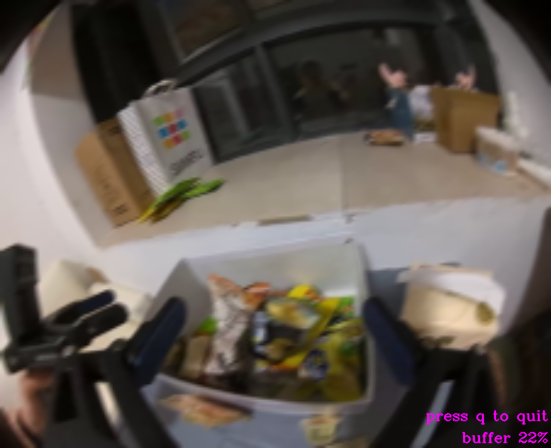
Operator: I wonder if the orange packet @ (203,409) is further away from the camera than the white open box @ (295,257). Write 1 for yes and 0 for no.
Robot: 0
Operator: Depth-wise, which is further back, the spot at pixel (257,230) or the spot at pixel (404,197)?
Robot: the spot at pixel (257,230)
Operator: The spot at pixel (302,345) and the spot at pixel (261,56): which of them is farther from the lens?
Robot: the spot at pixel (261,56)
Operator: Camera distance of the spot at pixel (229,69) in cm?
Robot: roughly 63.7 centimeters
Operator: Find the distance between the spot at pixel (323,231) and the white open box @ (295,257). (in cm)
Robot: roughly 6.1 centimeters
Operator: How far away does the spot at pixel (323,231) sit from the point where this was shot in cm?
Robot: roughly 32.0 centimeters
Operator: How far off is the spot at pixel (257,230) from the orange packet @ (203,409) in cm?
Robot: roughly 28.1 centimeters
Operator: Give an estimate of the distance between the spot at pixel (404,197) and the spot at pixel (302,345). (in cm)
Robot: roughly 24.9 centimeters
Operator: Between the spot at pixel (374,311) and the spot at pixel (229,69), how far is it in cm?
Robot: roughly 92.5 centimeters
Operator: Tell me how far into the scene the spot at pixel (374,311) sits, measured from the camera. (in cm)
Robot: roughly 9.3 centimeters
